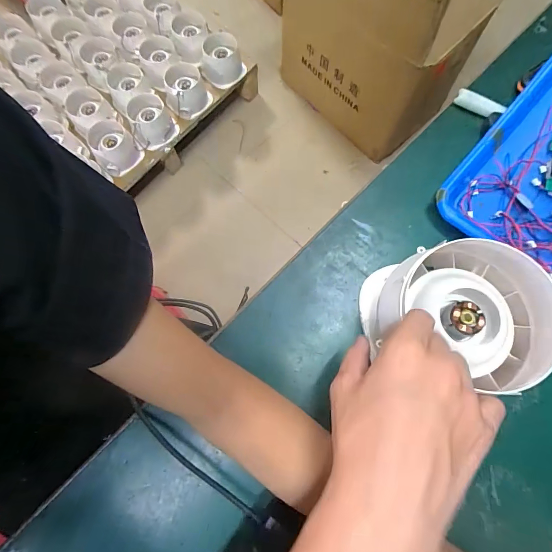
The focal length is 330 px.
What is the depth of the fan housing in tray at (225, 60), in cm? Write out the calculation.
Opposite edges: (222, 31), (222, 89)
True size ≈ 19.8 cm
Size in pixels = 89 − 31 = 58 px
Depth = focal length × true size ÷ size in pixels = 330 × 19.8 ÷ 58 = 112.7 cm
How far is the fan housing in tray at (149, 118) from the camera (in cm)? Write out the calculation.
Opposite edges: (136, 95), (165, 147)
True size ≈ 19.1 cm
Size in pixels = √((165 − 136)² + (147 − 95)²) = 60 px
Depth = focal length × true size ÷ size in pixels = 330 × 19.1 ÷ 60 = 105.1 cm
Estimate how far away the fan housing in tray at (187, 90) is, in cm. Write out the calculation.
Opposite edges: (171, 65), (197, 116)
True size ≈ 19.1 cm
Size in pixels = √((197 − 171)² + (116 − 65)²) = 57 px
Depth = focal length × true size ÷ size in pixels = 330 × 19.1 ÷ 57 = 110.6 cm
